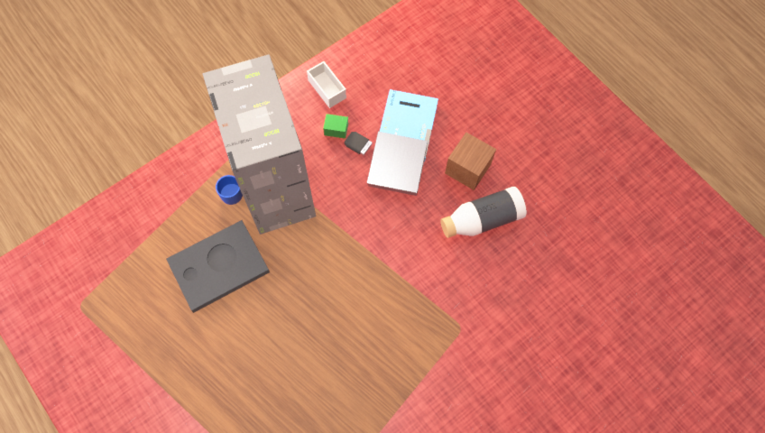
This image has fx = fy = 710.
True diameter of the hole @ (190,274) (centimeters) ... 2.0 cm
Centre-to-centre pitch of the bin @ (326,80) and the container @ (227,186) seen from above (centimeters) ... 23.6 cm
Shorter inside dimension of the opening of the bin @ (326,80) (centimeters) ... 2.9 cm
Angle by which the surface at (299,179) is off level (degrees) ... 90 degrees
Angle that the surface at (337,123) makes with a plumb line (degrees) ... 90 degrees
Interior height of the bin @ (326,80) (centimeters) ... 2.6 cm
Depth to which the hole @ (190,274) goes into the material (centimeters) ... 0.4 cm
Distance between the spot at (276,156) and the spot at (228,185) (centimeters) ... 25.1 cm
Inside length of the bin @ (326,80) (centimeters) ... 6.0 cm
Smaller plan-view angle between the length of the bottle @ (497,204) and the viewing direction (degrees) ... 68 degrees
